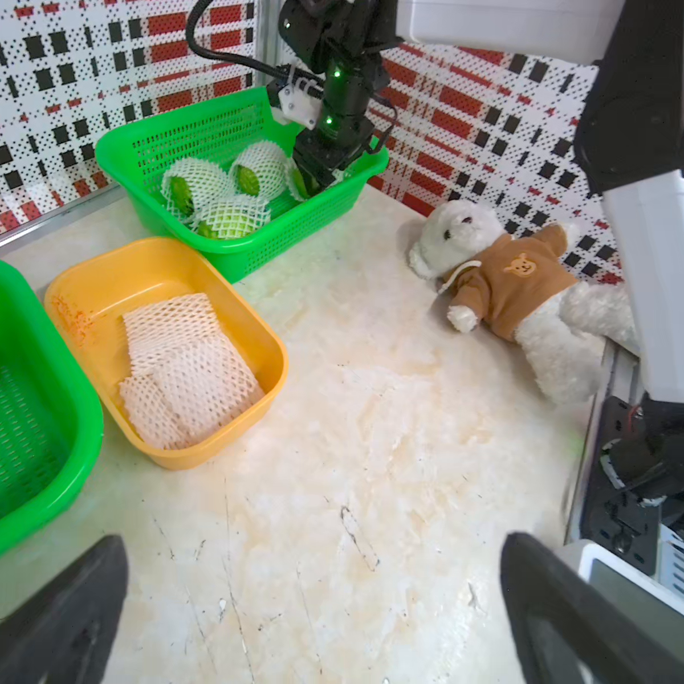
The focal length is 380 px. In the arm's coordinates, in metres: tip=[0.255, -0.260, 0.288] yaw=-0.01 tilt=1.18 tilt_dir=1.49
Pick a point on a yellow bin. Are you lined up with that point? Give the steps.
Yellow bin: at (149, 272)
Spot straight below the gripper: (262, 645)
Gap right in the picture ~ -0.165 m
Gap up in the picture ~ 0.338 m
Picture right, in the arm's axes = (cos(yaw), sin(yaw)) = (cos(-0.01), sin(-0.01)) = (1.000, -0.010)
Picture up, in the arm's axes = (-sin(yaw), cos(yaw)) = (0.010, 1.000)
Move = gap right * picture right + gap up * picture up = -0.165 * (1.000, -0.010) + 0.338 * (0.010, 1.000) = (-0.162, 0.340) m
New position = tip + move = (0.255, -0.260) + (-0.162, 0.340) = (0.093, 0.080) m
Distance to move = sqrt((-0.162)**2 + 0.340**2) = 0.377 m
Lined up (within 0.02 m)? 0.377 >= 0.02, so no
